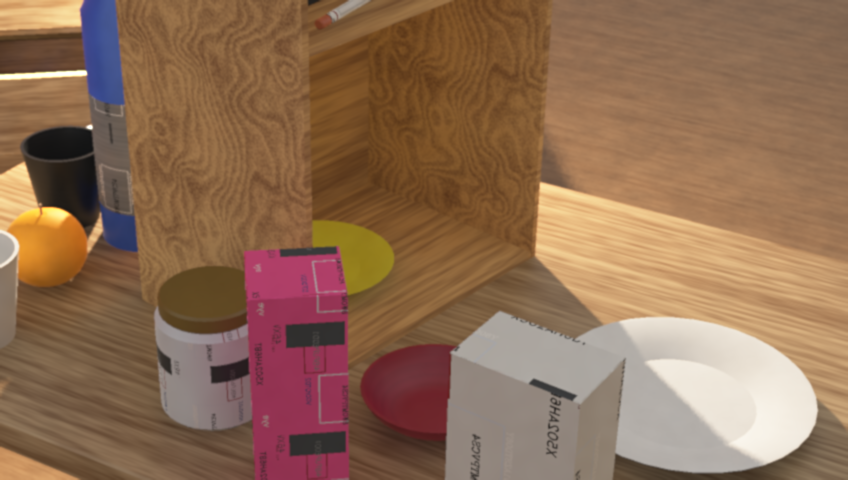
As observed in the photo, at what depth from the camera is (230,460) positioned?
110.5 centimetres

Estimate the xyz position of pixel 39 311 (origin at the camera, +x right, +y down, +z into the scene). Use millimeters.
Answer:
(-346, 64, 1283)

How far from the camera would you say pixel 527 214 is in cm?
136.4

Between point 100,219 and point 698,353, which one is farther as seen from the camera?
point 100,219

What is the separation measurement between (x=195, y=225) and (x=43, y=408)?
0.19 m

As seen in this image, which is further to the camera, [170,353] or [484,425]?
[170,353]

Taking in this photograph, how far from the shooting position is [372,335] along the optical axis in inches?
49.15

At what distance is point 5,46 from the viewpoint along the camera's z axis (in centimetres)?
214.8

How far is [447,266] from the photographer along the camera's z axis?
1353 millimetres

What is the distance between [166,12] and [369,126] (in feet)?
1.25

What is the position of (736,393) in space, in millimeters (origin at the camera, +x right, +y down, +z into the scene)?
(260, 128, 1189)

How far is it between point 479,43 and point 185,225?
32.5cm

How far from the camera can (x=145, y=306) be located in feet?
4.24

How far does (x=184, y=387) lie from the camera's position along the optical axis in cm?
111.3

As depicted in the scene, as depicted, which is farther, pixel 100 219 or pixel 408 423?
pixel 100 219

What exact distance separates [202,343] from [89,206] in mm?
373

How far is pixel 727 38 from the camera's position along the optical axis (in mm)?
3575
